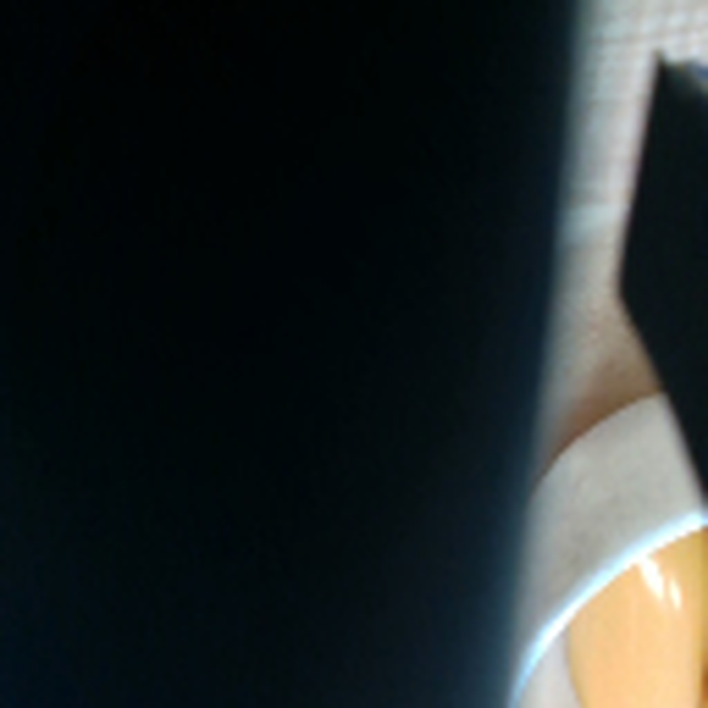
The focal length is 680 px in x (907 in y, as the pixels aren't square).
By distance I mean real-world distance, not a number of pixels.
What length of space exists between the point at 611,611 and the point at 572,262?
6.6 cm

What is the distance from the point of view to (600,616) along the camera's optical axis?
17.6 cm

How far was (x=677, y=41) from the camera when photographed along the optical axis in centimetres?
14.7

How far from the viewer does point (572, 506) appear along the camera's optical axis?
0.162m

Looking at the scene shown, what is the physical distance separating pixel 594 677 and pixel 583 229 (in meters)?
0.090

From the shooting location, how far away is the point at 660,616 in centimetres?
16.6

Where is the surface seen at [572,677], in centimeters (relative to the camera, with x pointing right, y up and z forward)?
(6.2, -6.9, 19.5)

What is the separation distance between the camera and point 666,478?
146 mm

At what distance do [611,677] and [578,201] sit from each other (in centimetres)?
9.3

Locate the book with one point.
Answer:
(279, 362)

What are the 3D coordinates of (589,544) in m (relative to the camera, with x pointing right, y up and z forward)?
(0.051, -0.031, 0.149)

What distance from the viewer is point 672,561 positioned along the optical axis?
160 mm

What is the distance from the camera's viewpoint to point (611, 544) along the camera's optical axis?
0.471 feet

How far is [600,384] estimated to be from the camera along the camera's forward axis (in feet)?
0.590
